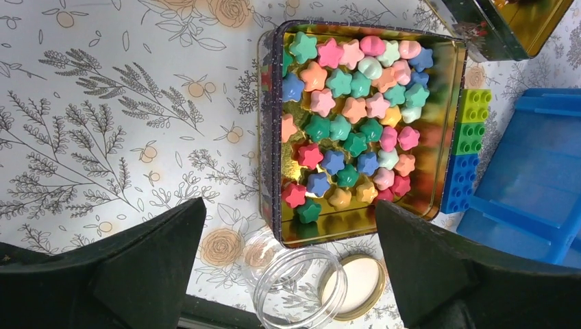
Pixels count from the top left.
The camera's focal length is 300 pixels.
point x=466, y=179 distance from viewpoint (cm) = 30.3
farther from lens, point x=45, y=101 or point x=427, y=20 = point x=427, y=20
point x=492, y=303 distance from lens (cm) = 6.2
